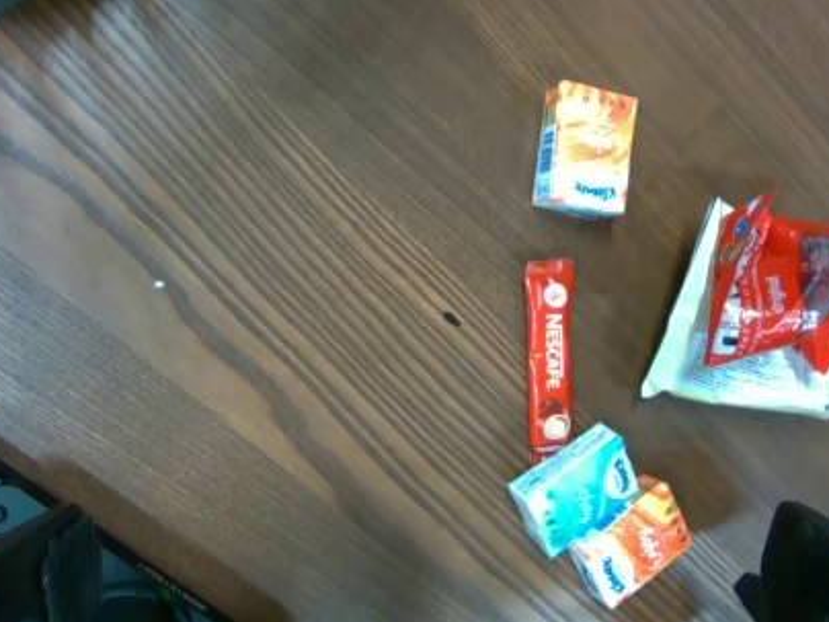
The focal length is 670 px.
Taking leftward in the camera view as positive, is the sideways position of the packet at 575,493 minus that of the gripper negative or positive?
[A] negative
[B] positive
A
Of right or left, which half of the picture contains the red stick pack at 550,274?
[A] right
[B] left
A
